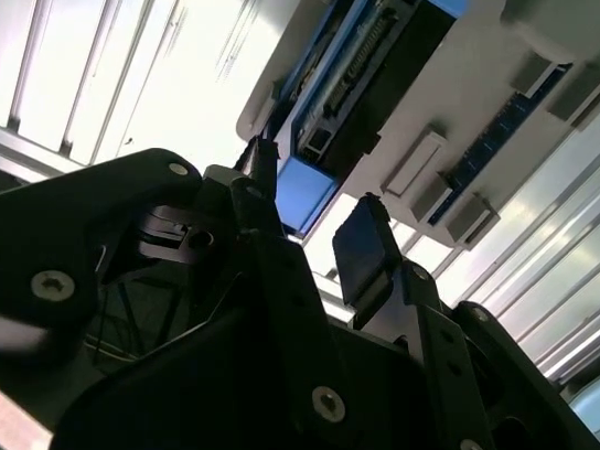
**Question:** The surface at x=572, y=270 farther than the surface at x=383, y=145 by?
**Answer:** The surface at x=572, y=270 is 0.075 metres farther back.

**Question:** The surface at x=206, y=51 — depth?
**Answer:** Depth: 0.291 metres.

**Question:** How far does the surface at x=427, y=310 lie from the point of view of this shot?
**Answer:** Maybe 0.100 metres.

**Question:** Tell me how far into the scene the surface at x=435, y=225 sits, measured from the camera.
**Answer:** Its depth is about 0.323 metres.

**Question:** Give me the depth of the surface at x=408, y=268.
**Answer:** Depth: 0.121 metres.

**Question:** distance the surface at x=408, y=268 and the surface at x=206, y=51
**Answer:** approx 0.233 metres

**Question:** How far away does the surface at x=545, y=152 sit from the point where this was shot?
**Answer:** It's roughly 0.328 metres from the lens.

